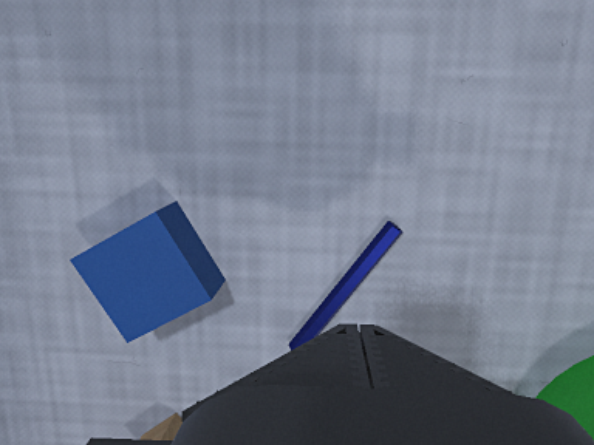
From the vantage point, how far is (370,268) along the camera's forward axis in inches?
7.33

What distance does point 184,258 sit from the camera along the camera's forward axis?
0.18 meters

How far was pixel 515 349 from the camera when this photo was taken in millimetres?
195

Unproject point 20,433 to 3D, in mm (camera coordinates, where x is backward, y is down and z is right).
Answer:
(-230, 105, -136)

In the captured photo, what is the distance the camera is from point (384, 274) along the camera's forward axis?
19.3cm

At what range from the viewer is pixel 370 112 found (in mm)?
179

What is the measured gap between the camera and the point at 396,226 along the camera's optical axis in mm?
185

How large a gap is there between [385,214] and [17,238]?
161mm

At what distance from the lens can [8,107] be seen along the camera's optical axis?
19.3cm

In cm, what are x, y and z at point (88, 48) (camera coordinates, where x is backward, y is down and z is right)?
(-18.4, -6.8, -8.1)

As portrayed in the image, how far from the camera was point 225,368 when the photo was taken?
0.692 ft

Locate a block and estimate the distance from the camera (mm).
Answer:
(150,272), 178 mm
